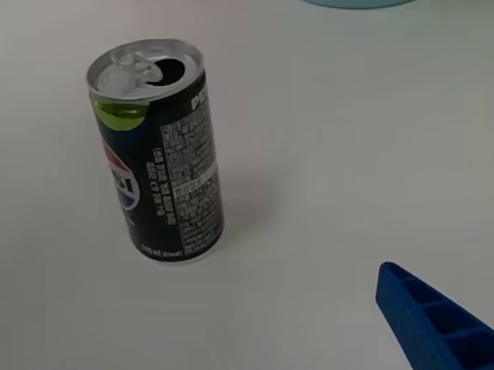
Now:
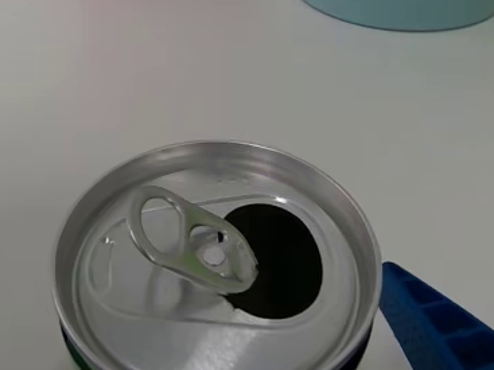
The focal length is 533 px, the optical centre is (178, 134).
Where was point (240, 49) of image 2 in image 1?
[234, 25]
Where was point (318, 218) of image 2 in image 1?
[187, 58]
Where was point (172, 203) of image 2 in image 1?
[131, 55]
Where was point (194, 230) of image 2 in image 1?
[139, 64]
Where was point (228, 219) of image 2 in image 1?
[153, 61]
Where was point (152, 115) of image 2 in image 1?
hidden
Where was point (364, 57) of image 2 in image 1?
[320, 26]
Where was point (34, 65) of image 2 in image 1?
[93, 42]
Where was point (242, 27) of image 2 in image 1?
[239, 11]
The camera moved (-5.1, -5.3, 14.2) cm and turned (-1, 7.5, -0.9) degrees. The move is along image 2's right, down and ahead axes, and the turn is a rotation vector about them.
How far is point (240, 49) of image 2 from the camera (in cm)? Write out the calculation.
Same point in image 1: (234, 25)
Lens distortion: small
With the camera's turn undone = (234, 25) rotated by (1, -7.5, 0.9) degrees = (166, 16)
Shift in x = 166 - 240 = -74 px
Pixels from centre = 166 - 178 = -12 px
Depth = (focal length * move right - pixels from centre * move ahead) / shift = (533 * (-5.1) - (-12) * 14.2) / (-74) = (-2718.3 - (-170.4)) / (-74) = -2547.9 / (-74) = 34.4 cm
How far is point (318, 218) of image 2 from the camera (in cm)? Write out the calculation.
Same point in image 1: (187, 58)
Lens distortion: small
With the camera's turn undone = (187, 58) rotated by (1, -7.5, 0.9) degrees = (118, 48)
Shift in x = 118 - 318 = -200 px
Pixels from centre = 118 - 178 = -60 px
Depth = (focal length * move right - pixels from centre * move ahead) / shift = (533 * (-5.1) - (-60) * 14.2) / (-200) = (-2718.3 - (-852)) / (-200) = -1866.3 / (-200) = 9.3 cm
